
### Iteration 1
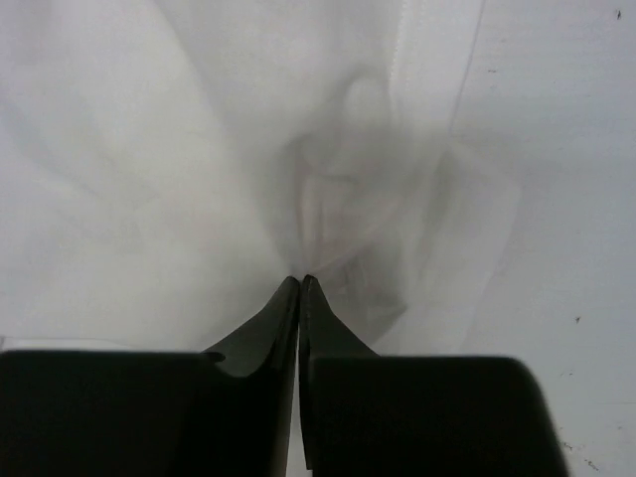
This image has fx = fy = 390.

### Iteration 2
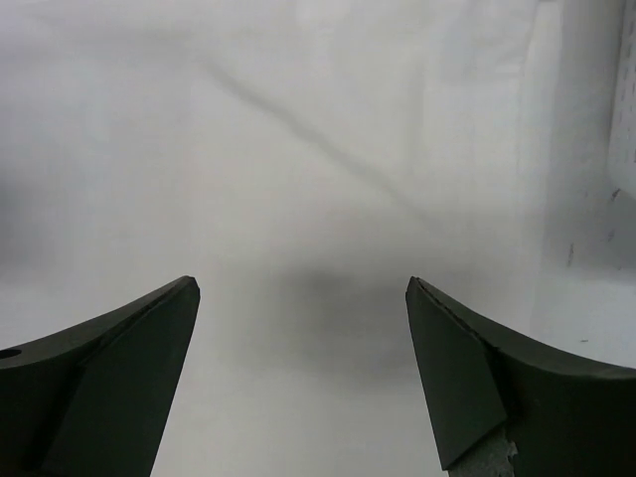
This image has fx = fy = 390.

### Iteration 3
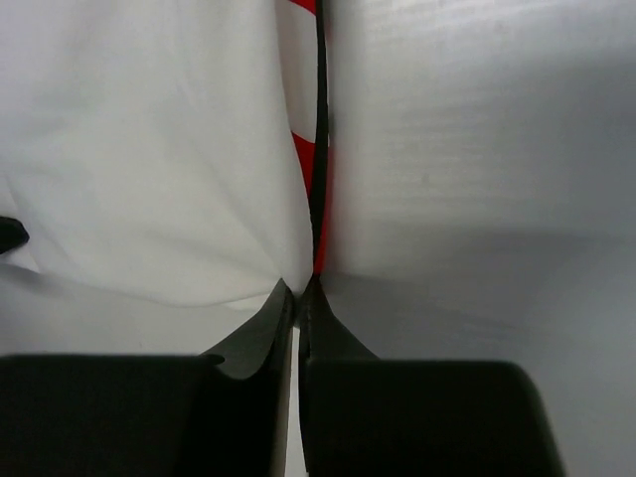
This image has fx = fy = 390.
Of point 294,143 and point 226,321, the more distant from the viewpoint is point 226,321.
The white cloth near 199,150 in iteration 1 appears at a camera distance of 14 cm.
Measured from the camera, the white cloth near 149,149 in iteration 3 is 16 cm away.
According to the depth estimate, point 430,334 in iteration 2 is 12 cm from the camera.
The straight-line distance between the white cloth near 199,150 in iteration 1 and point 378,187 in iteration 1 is 7 cm.
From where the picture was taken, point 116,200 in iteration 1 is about 15 cm away.
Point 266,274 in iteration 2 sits 26 cm from the camera.
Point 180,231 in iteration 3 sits 17 cm from the camera.
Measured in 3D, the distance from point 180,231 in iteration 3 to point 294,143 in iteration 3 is 7 cm.
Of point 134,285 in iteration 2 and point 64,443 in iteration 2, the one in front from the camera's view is point 64,443 in iteration 2.
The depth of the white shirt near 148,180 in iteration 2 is 26 cm.
